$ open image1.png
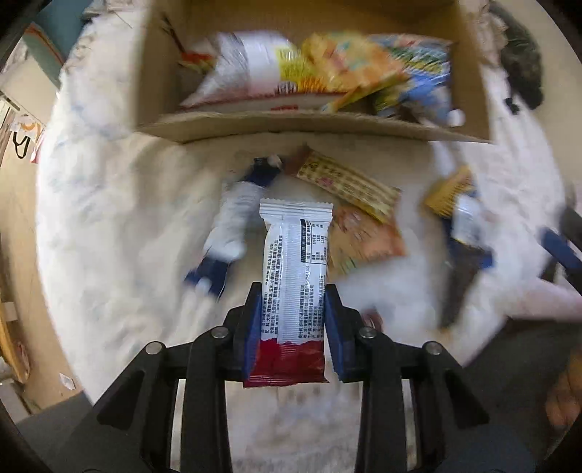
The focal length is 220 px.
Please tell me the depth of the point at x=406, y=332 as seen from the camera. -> 17.3cm.
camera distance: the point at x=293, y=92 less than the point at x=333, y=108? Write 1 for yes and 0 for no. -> 1
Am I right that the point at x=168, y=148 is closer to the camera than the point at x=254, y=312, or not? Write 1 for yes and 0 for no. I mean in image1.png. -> 0
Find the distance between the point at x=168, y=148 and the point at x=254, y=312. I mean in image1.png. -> 15.3cm.
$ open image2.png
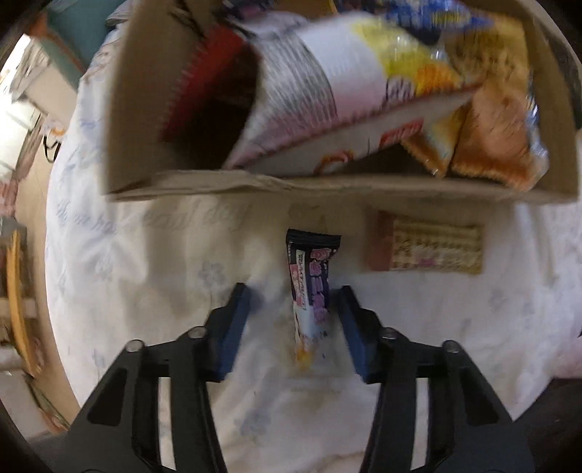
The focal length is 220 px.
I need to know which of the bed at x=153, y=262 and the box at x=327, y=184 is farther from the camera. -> The bed.
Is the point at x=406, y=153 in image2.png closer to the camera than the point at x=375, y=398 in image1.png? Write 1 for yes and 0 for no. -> 0
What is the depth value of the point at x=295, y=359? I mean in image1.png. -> 9.5cm.
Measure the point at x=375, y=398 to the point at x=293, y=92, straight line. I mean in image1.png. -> 14.8cm.
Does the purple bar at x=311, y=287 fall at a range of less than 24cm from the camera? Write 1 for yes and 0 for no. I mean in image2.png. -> 1
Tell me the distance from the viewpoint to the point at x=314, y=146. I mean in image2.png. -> 6.3cm.
